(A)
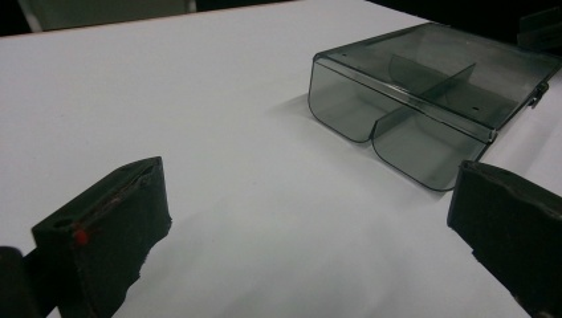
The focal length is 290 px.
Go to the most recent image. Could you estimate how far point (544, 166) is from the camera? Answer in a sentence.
Along the camera's viewing axis, point (544, 166) is 205 mm out.
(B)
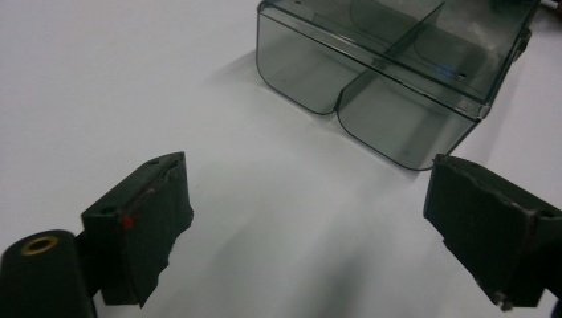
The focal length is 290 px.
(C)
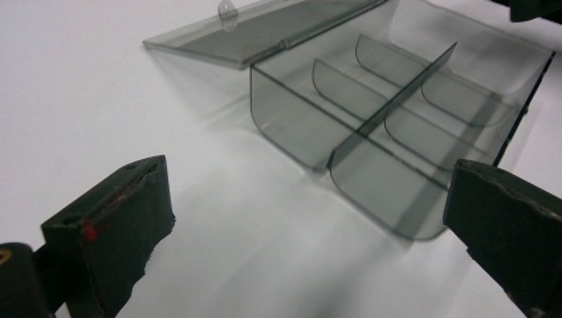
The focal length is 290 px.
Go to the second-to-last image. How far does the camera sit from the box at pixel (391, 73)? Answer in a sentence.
The distance between the camera and the box at pixel (391, 73) comes out to 131 mm.
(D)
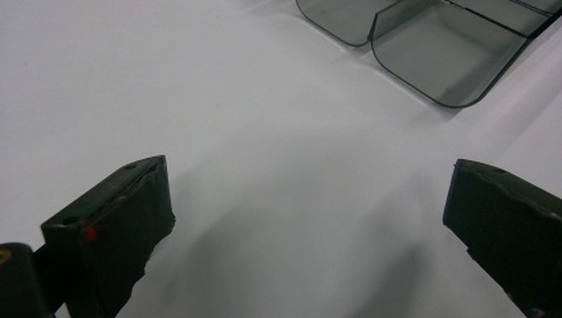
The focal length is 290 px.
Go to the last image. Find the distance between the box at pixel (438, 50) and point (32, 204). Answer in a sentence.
Between the box at pixel (438, 50) and point (32, 204), the distance is 206 mm.
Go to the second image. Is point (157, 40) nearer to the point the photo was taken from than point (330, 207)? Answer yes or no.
no
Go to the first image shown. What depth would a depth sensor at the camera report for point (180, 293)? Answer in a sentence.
From the lens, point (180, 293) is about 120 mm away.
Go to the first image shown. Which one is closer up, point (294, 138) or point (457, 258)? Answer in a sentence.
Of the two, point (294, 138) and point (457, 258), the one nearest the camera is point (457, 258).
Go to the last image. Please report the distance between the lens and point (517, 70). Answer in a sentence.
The range from the camera to point (517, 70) is 150 mm.
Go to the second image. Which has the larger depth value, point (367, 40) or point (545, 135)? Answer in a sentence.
Between point (367, 40) and point (545, 135), the greater distance from the camera belongs to point (367, 40).
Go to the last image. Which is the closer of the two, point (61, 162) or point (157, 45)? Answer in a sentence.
Between point (61, 162) and point (157, 45), the one more in the foreground is point (61, 162).
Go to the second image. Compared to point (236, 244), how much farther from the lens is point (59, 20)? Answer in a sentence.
Relative to the camera, point (59, 20) is deeper than point (236, 244) by 88 mm.
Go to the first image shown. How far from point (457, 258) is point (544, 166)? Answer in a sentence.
Measured point to point, point (544, 166) and point (457, 258) are 128 mm apart.
